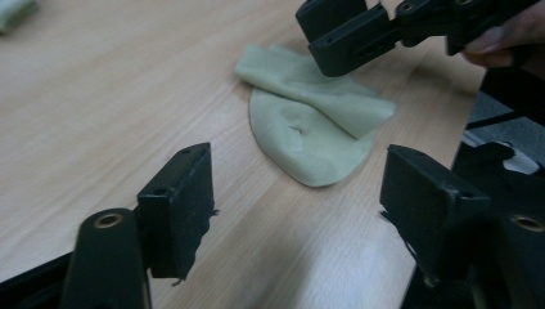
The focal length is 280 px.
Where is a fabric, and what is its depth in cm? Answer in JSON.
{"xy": [316, 113], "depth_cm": 16.7}
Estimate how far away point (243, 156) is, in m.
0.15
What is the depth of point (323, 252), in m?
0.13
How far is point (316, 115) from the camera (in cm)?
16.6
